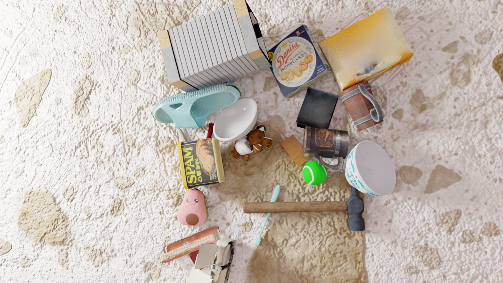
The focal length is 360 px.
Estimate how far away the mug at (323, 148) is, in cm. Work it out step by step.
Opposite edges: (302, 145), (348, 151)
Actual size across the view ≈ 11.9 cm
Size in the image = √((348 − 302)² + (151 − 145)²) = 46 px
Depth = focal length × actual size ÷ size in the image = 360 × 11.9 ÷ 46 = 93.1 cm
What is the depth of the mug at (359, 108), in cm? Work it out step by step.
Opposite edges: (352, 86), (371, 126)
Actual size across the view ≈ 11.3 cm
Size in the image = √((371 − 352)² + (126 − 86)²) = 44 px
Depth = focal length × actual size ÷ size in the image = 360 × 11.3 ÷ 44 = 92.5 cm
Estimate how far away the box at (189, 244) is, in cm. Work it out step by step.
Opposite edges: (159, 258), (218, 234)
Actual size across the view ≈ 18.4 cm
Size in the image = √((218 − 159)² + (258 − 234)²) = 64 px
Depth = focal length × actual size ÷ size in the image = 360 × 18.4 ÷ 64 = 103.5 cm
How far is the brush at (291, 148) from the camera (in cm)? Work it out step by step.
Opposite edges: (276, 125), (305, 162)
Actual size across the view ≈ 13.1 cm
Size in the image = √((305 − 276)² + (162 − 125)²) = 47 px
Depth = focal length × actual size ÷ size in the image = 360 × 13.1 ÷ 47 = 100.3 cm
